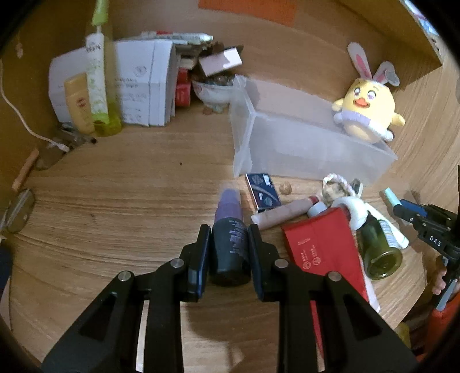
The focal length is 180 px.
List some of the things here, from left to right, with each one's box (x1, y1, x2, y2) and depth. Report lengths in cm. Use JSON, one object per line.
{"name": "white cardboard box", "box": [49, 40, 178, 126], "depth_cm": 18.9}
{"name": "white bowl", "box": [192, 81, 233, 105], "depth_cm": 28.2}
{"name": "clear plastic bin", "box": [229, 75, 397, 185], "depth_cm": 15.5}
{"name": "dark blue small box", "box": [246, 173, 281, 213], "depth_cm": 17.6}
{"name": "pink tube", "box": [251, 195, 319, 230], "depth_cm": 15.0}
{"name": "red packet", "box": [282, 208, 368, 355], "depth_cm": 11.6}

